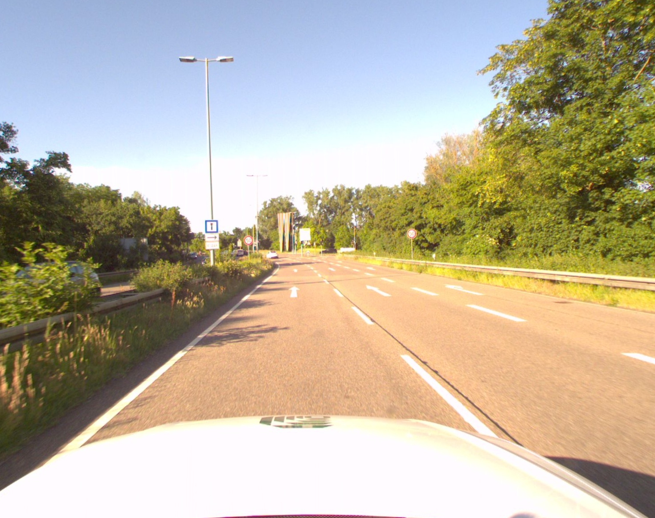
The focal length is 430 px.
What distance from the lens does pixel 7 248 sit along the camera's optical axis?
33.0 meters

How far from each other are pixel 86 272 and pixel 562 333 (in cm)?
839

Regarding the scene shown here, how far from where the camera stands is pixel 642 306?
1145 cm

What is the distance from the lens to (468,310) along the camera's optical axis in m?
11.6

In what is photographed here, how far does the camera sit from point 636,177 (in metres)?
17.0

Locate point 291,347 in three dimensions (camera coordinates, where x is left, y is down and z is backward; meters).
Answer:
(0.63, 1.43, -7.12)

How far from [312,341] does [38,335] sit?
4.17 meters

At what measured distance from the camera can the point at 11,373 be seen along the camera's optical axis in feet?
13.5

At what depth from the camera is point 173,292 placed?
10625 millimetres

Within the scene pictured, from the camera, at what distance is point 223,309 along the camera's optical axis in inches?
471

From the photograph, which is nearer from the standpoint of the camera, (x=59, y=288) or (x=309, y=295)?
(x=59, y=288)

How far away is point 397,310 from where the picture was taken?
11.5 meters

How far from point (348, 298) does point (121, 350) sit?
30.7 ft

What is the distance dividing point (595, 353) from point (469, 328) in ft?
8.01

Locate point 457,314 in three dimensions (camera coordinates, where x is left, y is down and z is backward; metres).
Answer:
(-3.09, 1.32, -10.83)

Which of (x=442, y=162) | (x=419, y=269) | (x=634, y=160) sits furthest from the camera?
(x=442, y=162)

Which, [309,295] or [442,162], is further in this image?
[442,162]

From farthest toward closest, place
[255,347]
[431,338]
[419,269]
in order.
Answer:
[419,269] → [431,338] → [255,347]

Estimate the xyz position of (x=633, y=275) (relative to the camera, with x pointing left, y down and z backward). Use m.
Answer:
(-8.01, 0.42, -12.27)

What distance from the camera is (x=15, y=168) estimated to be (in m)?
34.1

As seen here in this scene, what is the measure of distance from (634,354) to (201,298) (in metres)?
9.27

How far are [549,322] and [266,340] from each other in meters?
6.10

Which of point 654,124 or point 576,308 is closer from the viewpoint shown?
point 576,308
